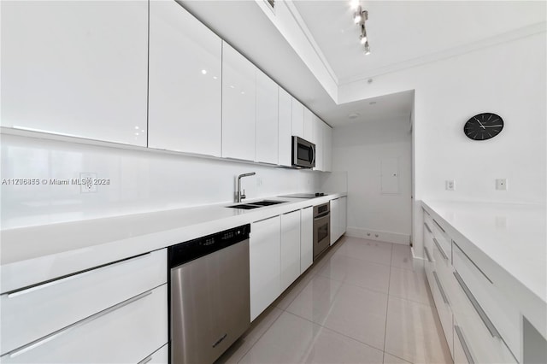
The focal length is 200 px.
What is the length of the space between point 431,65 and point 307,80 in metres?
1.62

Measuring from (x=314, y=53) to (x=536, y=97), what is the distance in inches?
91.6

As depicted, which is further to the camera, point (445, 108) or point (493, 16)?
point (445, 108)

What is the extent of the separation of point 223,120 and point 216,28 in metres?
0.68

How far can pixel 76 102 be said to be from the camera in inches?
33.8

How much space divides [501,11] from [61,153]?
3549 millimetres

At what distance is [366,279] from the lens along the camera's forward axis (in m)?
2.25

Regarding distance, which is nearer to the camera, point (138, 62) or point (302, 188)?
point (138, 62)

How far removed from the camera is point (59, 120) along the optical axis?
2.70 feet

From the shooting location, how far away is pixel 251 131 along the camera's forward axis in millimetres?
1881

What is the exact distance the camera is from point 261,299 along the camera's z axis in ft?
5.02

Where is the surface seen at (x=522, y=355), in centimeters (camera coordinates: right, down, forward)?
(64, 45, 50)

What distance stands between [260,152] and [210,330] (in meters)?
1.47

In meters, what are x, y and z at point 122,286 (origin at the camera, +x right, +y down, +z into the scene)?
(-0.57, 0.39, 0.73)

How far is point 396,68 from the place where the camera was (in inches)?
103

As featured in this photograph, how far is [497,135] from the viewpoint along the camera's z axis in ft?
7.07

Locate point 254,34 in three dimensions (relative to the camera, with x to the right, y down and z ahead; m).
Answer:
(-0.15, -1.16, 1.54)

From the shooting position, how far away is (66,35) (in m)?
0.82

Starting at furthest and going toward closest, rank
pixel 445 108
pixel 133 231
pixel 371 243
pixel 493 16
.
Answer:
pixel 371 243 → pixel 445 108 → pixel 493 16 → pixel 133 231

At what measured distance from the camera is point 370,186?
3.88 meters

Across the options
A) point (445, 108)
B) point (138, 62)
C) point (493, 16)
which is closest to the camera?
point (138, 62)

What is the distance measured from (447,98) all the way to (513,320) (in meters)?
2.73

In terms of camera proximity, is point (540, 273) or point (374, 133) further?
point (374, 133)
